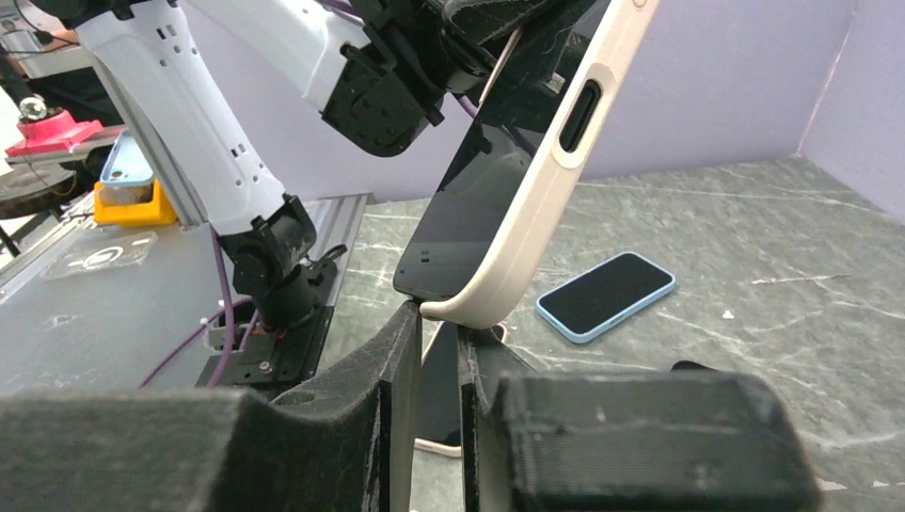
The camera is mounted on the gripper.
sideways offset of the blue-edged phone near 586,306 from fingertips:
5 in right.
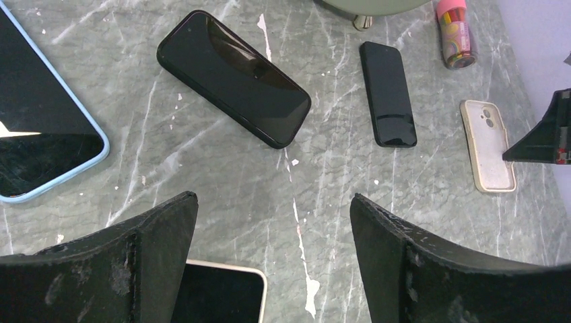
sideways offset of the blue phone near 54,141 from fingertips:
6 in left.
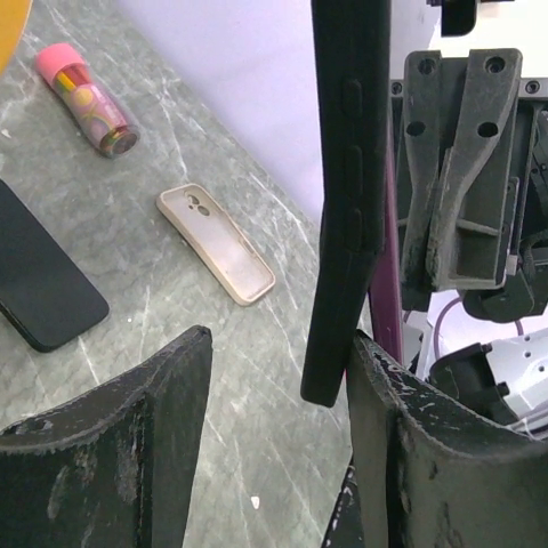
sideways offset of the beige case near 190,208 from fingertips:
5 in left.
